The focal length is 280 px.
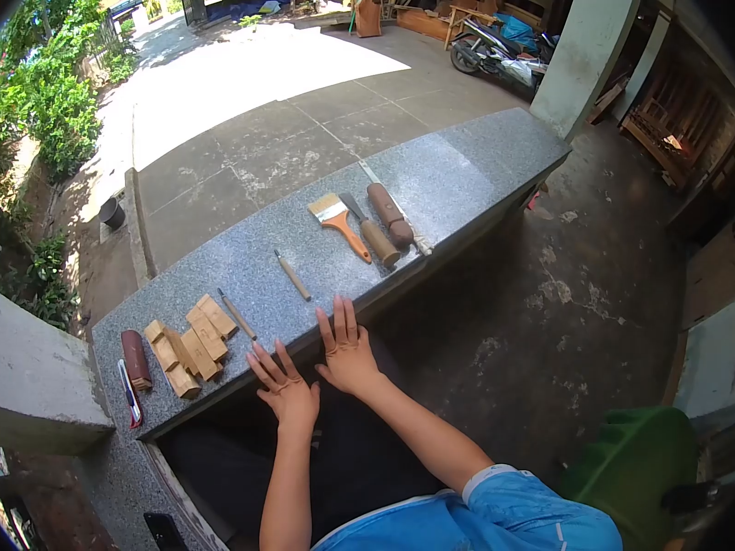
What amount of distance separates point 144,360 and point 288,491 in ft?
1.18

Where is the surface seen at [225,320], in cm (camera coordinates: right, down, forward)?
(-25.2, 8.0, 45.5)

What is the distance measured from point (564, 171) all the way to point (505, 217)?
45.94 inches

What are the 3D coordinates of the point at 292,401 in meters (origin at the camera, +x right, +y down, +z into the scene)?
(-0.122, 0.207, 0.419)

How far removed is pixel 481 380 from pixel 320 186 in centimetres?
94.0

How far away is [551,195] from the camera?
5.238 feet

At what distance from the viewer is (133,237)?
1.31 metres

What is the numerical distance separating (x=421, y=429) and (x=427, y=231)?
0.39 meters

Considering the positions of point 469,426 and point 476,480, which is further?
point 469,426

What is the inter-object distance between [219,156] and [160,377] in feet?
6.67

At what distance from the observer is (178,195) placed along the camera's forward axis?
5.412ft

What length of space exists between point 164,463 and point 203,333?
0.32 m

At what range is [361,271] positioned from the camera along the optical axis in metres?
0.53

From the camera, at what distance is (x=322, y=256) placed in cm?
54.2

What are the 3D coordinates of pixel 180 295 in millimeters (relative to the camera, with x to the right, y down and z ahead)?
(-375, 39, 479)

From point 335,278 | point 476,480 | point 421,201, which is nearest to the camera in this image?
point 476,480

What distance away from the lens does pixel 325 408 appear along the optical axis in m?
0.48

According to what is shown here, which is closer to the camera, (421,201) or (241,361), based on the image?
(241,361)

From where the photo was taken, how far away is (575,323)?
3.859ft

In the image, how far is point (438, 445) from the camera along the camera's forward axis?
0.35 m

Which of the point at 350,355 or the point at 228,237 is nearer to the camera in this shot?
the point at 350,355

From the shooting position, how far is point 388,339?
3.565 ft

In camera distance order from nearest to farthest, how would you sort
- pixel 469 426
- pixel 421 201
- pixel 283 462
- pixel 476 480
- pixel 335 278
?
1. pixel 476 480
2. pixel 283 462
3. pixel 335 278
4. pixel 421 201
5. pixel 469 426
